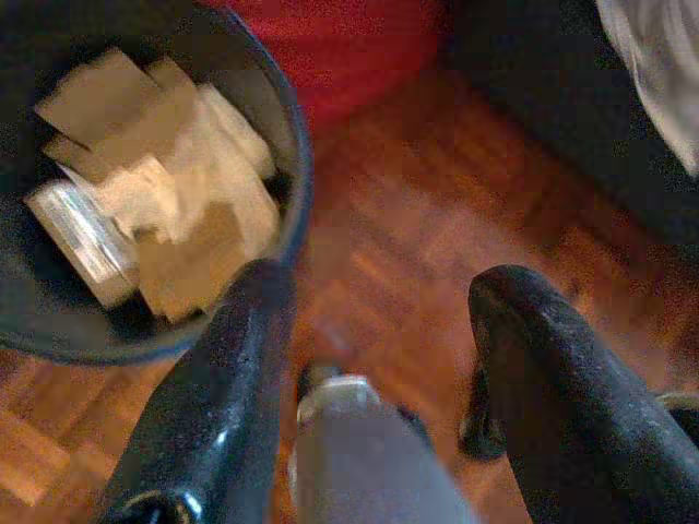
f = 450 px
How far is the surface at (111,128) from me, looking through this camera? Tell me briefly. From the lens, the surface at (111,128) is about 17.1 inches away.
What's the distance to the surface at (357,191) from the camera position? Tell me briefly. From the lens, the surface at (357,191) is about 24.7 inches away.
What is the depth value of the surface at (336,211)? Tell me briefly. The distance between the lens and the surface at (336,211) is 24.5 inches.
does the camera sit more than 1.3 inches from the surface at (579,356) yes
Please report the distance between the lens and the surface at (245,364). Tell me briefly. From the viewpoint of this photo, the surface at (245,364) is 2.5 inches away.
